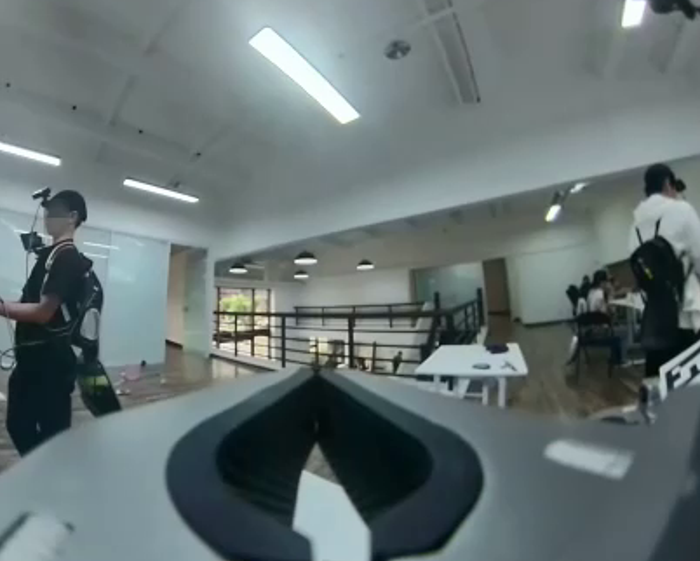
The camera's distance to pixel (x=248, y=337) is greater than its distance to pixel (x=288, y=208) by 0.74m.
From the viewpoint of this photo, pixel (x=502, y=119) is 2.48m away.
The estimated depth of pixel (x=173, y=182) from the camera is 3.81m.
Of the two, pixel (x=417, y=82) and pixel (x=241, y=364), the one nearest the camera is pixel (x=417, y=82).
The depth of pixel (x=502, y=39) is 1.91m.
